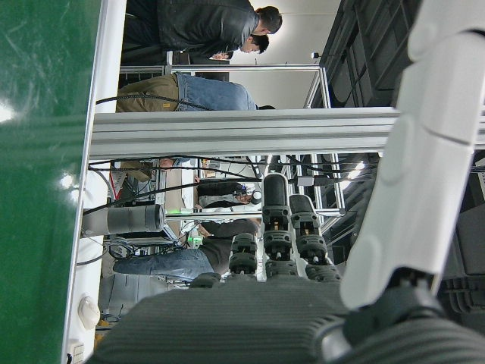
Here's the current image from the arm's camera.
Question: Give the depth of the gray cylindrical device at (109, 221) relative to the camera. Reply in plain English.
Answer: About 882mm.

